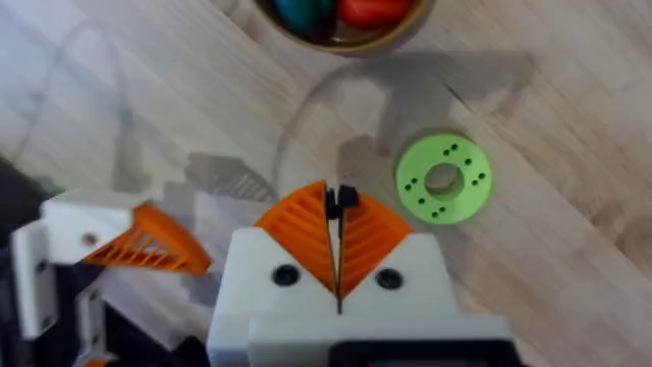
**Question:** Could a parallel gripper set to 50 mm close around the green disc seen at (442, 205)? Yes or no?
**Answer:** no

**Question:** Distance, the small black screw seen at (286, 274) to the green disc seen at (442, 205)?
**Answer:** 252 mm

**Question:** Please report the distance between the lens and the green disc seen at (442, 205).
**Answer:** 360 mm

